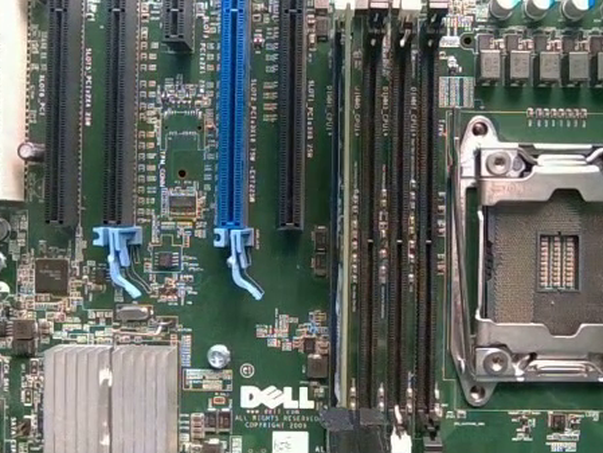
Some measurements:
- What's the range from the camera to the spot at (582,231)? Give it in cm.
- Around 18.3 cm.
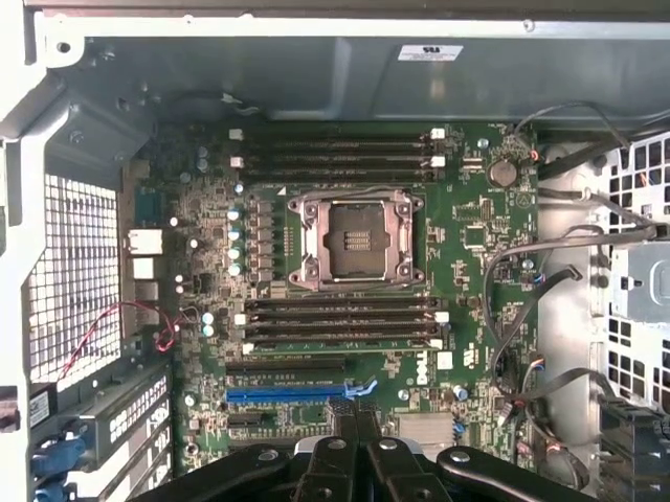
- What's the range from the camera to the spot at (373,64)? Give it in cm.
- Around 22.1 cm.
